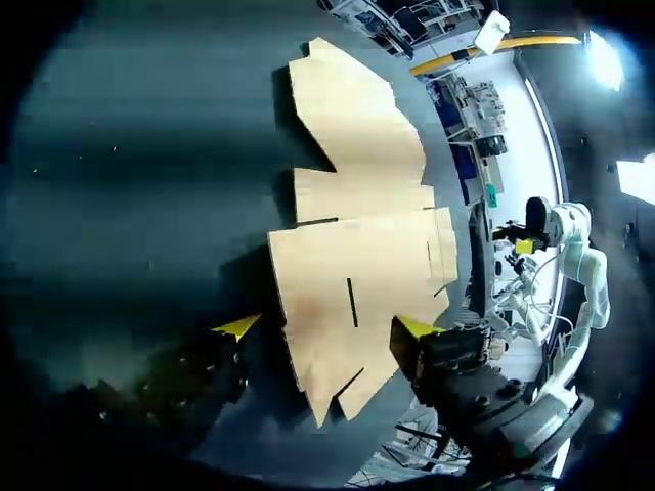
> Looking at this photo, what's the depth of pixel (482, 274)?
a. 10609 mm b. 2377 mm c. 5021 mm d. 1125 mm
d
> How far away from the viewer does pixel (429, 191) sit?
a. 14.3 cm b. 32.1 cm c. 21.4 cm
b
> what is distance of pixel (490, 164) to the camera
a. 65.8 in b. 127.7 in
b
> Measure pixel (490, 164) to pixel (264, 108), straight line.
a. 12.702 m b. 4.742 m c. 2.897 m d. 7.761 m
b
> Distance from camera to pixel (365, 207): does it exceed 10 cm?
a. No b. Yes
b
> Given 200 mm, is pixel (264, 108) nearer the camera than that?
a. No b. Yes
b
